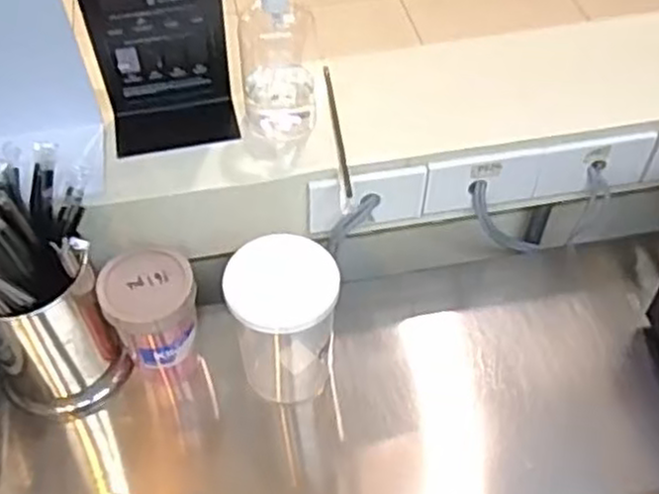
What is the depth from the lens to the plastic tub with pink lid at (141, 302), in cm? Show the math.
Edge pixels: (146, 249), (146, 369)
True span across the line of sight ≈ 11.5 cm
Span in pixels = 369 - 249 = 120 px
Focal length ≈ 760 px
Distance from the camera = focal length × true span / span in pixels = 760 × 11.5 / 120 = 72.8 cm
